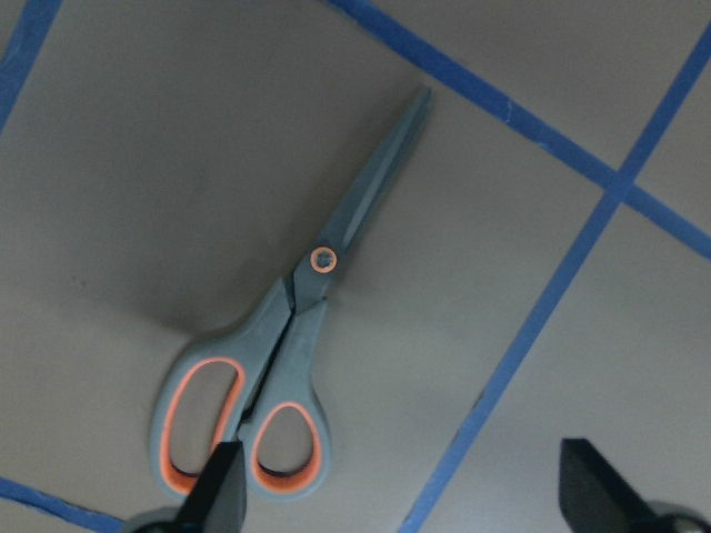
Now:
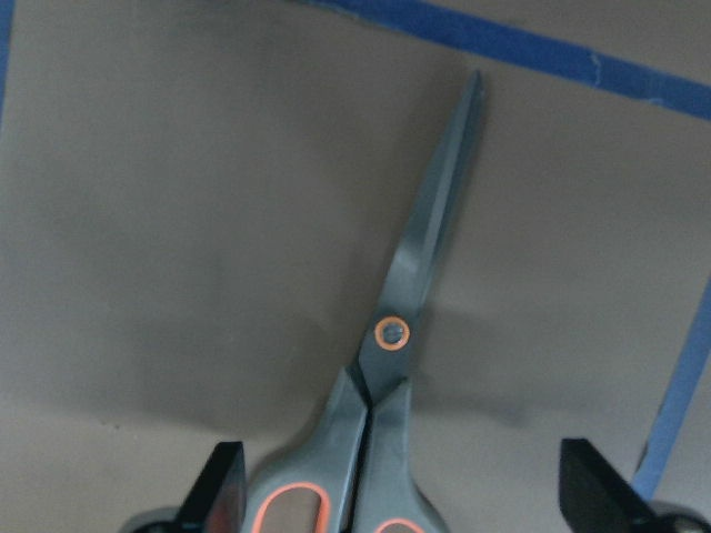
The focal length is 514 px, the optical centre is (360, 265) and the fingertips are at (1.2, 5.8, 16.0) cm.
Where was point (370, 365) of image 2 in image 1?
[301, 280]
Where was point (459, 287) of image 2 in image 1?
[380, 240]
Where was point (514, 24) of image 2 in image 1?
[462, 63]
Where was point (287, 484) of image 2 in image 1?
[214, 357]
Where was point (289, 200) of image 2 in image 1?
[270, 141]
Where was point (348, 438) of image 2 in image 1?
[271, 331]
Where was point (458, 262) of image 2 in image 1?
[384, 221]
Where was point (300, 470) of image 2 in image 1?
[228, 348]
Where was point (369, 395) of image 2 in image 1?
[294, 303]
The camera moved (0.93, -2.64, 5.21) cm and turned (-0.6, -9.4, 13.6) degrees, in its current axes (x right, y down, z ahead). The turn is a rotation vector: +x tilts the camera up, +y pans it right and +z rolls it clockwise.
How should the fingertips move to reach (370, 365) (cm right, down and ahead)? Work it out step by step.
Match in image 1: (301, 280)
Lens distortion: small
With the camera's turn undone = (301, 280) rotated by (0.6, 9.4, -13.6) degrees = (389, 278)
Parallax in y = 278 - 365 = -87 px
Pixels from centre = 278 - 265 = 13 px
Depth = (focal length × move down - pixels from centre × move ahead) / parallax = (514 × (-2.64) - 13 × 5.21) / (-87) = (-1356.96 - 67.73) / (-87) = -1424.69 / (-87) = 16.4 cm
Right of the camera = (x - centre x) × depth / focal length = (370 - 360) × 16.4 / 514 = 0.3 cm
Down from the camera = (y - centre y) × depth / focal length = (365 - 265) × 16.4 / 514 = 3.2 cm
From the fingertips = (right, down, depth) - fingertips = (0.3, 3.2, 16.4) - (1.2, 5.8, 16.0) = (-0.9, -2.6, 0.4) cm
Between the fingers? no
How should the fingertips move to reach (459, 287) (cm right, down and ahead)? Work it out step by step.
Match in image 1: (380, 240)
Lens distortion: small
With the camera's turn undone = (380, 240) rotated by (0.6, 9.4, -13.6) degrees = (458, 220)
Parallax in y = 220 - 287 = -67 px
Pixels from centre = 220 - 265 = -45 px
Depth = (focal length × move down - pixels from centre × move ahead) / parallax = (514 × (-2.64) - (-45) × 5.21) / (-67) = (-1356.96 - (-234.45)) / (-67) = -1122.51 / (-67) = 16.8 cm
Right of the camera = (x - centre x) × depth / focal length = (459 - 360) × 16.8 / 514 = 3.2 cm
Down from the camera = (y - centre y) × depth / focal length = (287 - 265) × 16.8 / 514 = 0.7 cm
From the fingertips = (right, down, depth) - fingertips = (3.2, 0.7, 16.8) - (1.2, 5.8, 16.0) = (2.0, -5.1, 0.8) cm
Between the fingers? no
